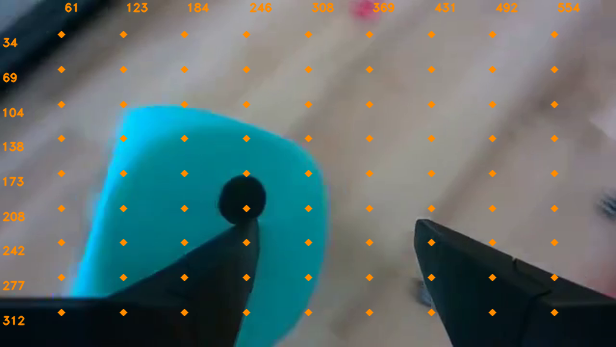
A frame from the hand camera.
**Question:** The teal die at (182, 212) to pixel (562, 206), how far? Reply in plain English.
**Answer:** Straight line: 229 mm.

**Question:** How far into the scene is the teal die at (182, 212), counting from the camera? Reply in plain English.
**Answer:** Roughly 100 mm.

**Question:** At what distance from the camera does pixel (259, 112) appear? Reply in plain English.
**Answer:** Around 188 mm.

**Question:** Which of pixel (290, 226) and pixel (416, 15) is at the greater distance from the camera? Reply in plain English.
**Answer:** My answer is pixel (416, 15).

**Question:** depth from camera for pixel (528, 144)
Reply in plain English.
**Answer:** The depth is 202 mm.

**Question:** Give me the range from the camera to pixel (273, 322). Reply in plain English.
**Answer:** 107 mm from the camera.

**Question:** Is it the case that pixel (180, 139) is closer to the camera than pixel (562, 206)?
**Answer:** yes

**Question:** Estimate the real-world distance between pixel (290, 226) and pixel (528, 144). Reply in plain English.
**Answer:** About 178 mm, straight-line.

